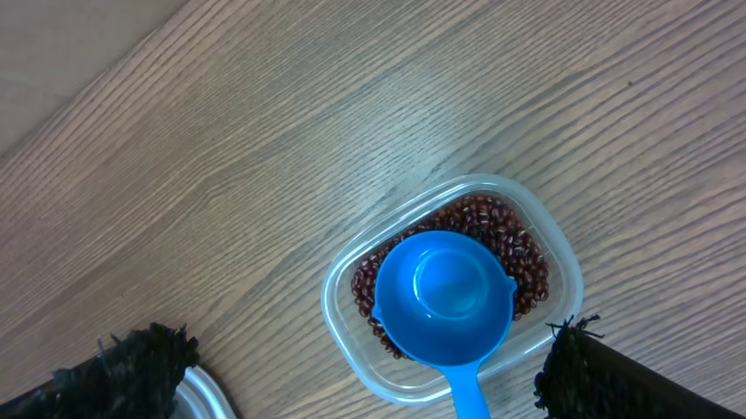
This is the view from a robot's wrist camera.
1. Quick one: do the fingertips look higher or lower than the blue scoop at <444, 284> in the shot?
lower
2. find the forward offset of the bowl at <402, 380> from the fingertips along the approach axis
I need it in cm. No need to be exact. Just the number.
12
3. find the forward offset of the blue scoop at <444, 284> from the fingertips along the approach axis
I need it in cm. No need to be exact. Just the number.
15
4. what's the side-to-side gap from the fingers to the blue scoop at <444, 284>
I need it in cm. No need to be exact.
right by 5
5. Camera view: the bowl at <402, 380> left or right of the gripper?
right
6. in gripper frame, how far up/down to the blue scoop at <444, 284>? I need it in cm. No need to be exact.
down by 9
